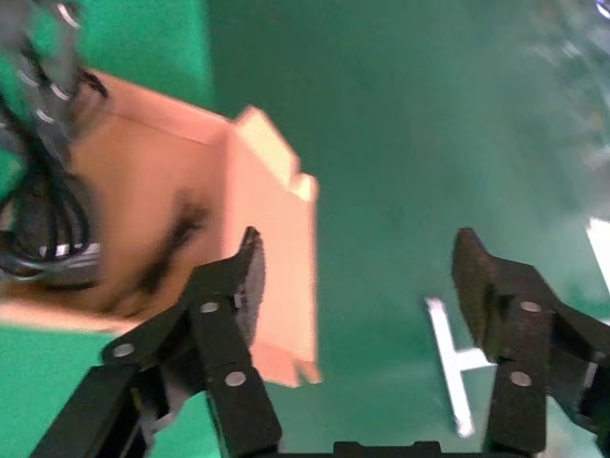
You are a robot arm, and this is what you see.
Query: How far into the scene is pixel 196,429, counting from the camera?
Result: That's 42.2 cm.
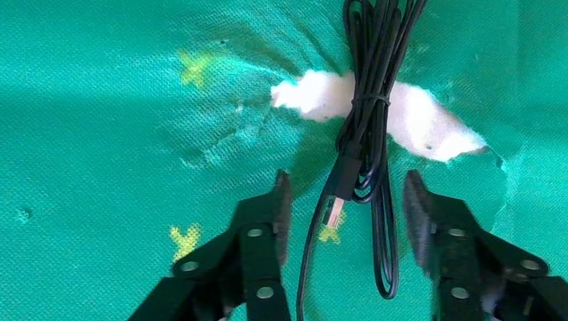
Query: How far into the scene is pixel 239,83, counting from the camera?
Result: That's 18.4 cm.
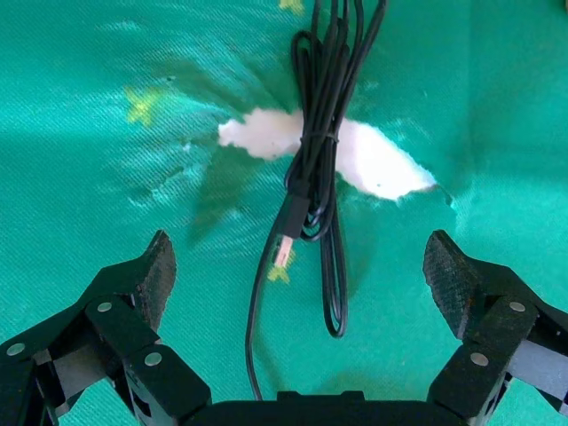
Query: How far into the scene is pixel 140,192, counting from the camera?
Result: That's 17.7 cm.
